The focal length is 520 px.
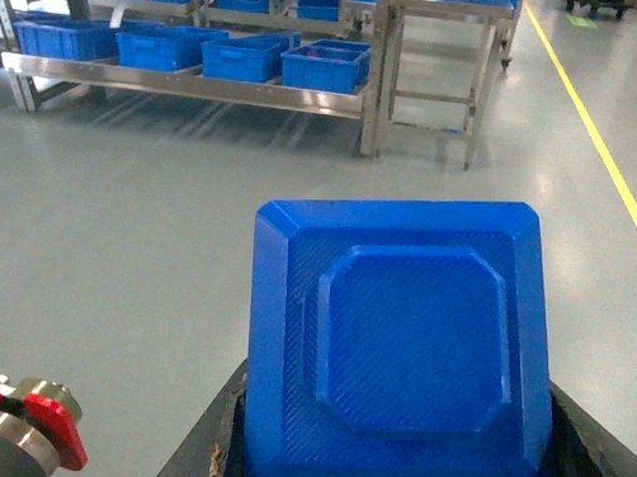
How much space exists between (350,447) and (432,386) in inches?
0.56

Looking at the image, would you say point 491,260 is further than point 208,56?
No

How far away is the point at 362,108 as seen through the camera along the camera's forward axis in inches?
97.16

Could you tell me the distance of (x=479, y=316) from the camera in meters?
0.07

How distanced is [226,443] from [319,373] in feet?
0.05

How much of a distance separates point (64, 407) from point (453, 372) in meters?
0.47

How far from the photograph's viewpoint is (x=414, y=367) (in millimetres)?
71

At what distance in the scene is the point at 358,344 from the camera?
0.236 feet

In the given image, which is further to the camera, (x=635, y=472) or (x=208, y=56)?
(x=208, y=56)

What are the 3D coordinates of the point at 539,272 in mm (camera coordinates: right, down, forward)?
(33, 5, 76)

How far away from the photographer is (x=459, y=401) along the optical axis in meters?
0.07

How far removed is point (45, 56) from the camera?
2.65 meters

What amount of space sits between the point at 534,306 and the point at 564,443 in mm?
20

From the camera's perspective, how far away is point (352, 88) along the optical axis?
7.996ft

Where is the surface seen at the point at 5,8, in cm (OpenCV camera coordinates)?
(-154.6, -114.1, 264.0)

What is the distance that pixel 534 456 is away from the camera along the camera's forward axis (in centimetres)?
7.1

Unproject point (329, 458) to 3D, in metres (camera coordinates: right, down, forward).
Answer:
(0.001, 0.031, 0.070)

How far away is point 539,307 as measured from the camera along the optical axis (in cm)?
7.5

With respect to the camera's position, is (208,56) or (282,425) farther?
(208,56)
